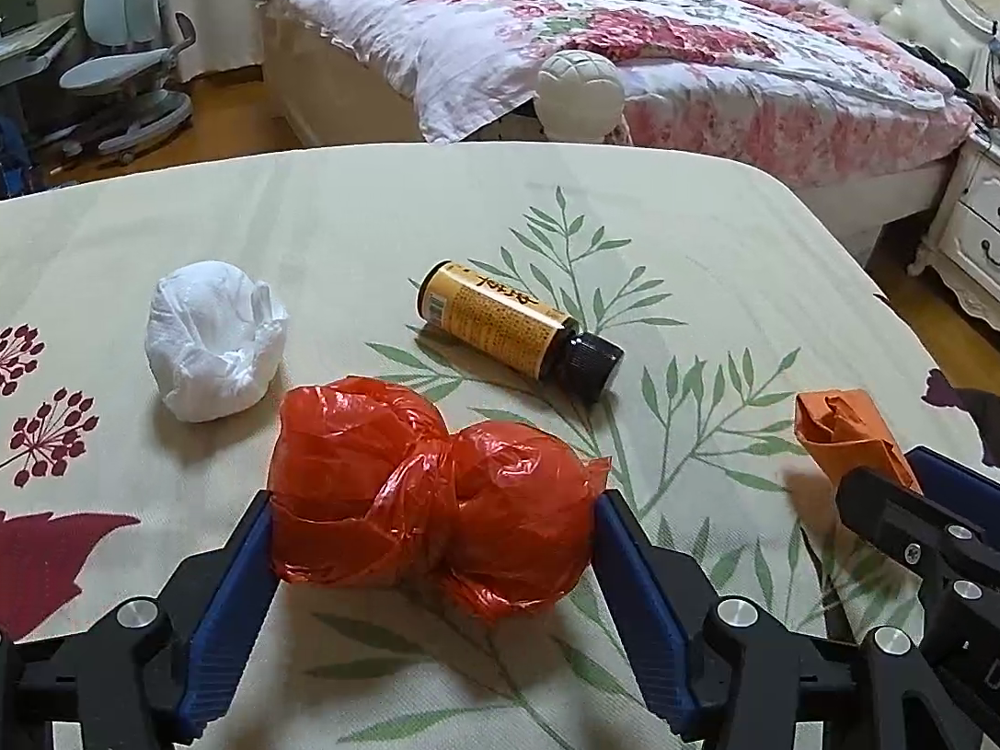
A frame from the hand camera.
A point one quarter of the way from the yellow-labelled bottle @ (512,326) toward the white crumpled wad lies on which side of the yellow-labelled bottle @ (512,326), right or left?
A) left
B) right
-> A
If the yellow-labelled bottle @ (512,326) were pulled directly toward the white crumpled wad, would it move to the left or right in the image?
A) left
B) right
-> A
